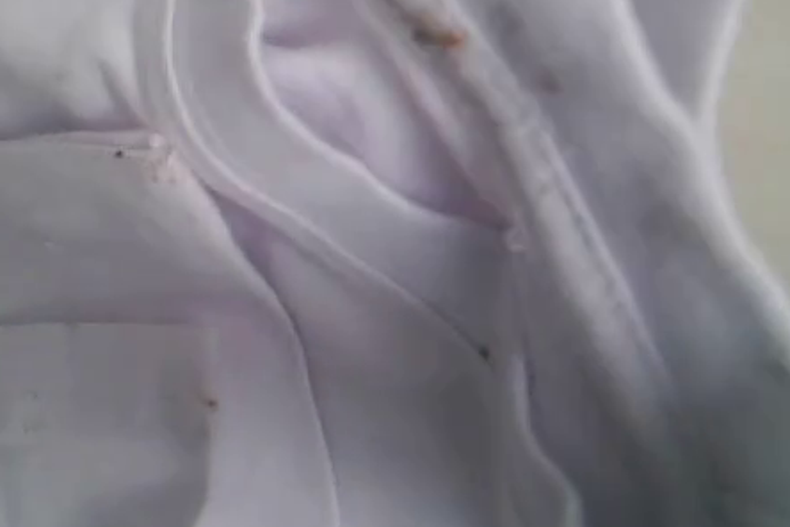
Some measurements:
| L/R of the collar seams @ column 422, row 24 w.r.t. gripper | Right |
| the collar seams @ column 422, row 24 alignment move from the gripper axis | 1.6 cm right and 5.0 cm up |
